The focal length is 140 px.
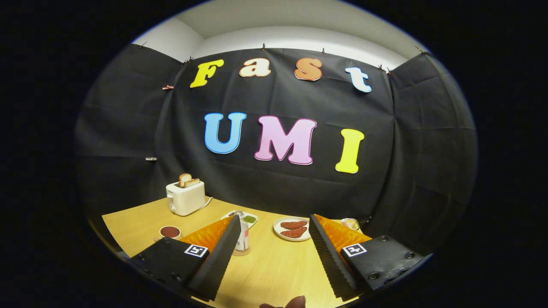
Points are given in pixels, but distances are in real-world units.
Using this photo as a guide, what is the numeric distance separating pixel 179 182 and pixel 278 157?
578 mm

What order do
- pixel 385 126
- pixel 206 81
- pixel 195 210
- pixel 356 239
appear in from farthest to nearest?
pixel 206 81 → pixel 385 126 → pixel 195 210 → pixel 356 239

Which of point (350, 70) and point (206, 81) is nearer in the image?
point (350, 70)

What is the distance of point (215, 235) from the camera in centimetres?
9.0

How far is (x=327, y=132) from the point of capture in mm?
772

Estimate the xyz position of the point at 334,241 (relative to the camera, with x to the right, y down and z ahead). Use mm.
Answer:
(42, 70, 81)

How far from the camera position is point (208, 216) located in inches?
23.60

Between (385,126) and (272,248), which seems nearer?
(272,248)

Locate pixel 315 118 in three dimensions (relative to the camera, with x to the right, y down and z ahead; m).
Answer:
(0.220, -0.277, 0.778)

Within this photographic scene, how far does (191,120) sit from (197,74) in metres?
0.54

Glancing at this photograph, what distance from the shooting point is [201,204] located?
66.4 cm

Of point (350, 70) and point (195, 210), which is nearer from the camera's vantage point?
point (195, 210)

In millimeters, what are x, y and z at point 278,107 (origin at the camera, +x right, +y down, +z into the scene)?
(5, -363, 802)

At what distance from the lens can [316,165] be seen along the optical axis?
2.593ft

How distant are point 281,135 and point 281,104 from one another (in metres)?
0.23

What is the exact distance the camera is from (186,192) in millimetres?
544

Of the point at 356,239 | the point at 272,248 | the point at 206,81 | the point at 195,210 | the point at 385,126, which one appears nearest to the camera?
the point at 356,239

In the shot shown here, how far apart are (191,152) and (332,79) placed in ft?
3.79

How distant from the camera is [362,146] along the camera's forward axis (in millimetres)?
745

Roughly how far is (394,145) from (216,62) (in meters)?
1.58

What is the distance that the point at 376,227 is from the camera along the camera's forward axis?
0.69 m

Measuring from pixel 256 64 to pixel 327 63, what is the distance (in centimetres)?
52.7

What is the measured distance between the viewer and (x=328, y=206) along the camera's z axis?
797mm
